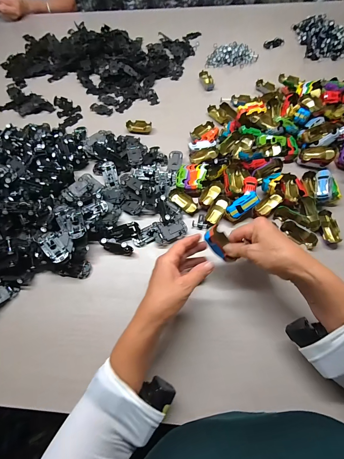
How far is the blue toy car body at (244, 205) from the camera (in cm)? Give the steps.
Opposite edges: (227, 217), (257, 194)
True span ≈ 7.1 cm
Span in pixels = √((257 - 227)² + (217 - 194)²) = 38 px
Focal length ≈ 230 px
Distance from the camera = focal length × true span / span in pixels = 230 × 7.1 / 38 = 43.0 cm
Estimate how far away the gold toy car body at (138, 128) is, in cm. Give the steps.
Opposite edges: (125, 125), (152, 128)
True span ≈ 6.7 cm
Span in pixels = √((152 - 125)² + (128 - 125)²) = 27 px
Distance from the camera = focal length × true span / span in pixels = 230 × 6.7 / 27 = 57.1 cm
